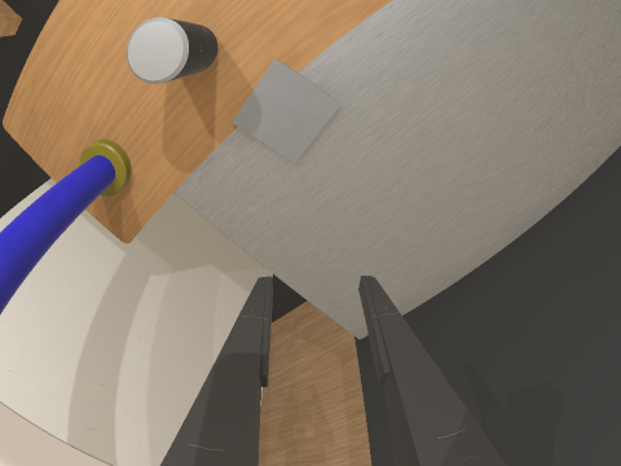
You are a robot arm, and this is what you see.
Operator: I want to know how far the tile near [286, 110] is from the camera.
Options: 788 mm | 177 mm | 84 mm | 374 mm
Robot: 374 mm
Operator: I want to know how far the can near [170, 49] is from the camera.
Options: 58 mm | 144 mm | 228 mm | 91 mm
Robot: 228 mm
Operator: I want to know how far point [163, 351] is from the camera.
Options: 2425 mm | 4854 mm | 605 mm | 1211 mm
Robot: 605 mm
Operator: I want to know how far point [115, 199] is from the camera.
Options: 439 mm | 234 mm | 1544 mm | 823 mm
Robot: 439 mm
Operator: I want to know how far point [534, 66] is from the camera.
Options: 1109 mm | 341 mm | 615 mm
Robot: 341 mm
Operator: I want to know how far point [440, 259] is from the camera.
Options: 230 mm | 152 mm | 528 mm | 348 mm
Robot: 528 mm
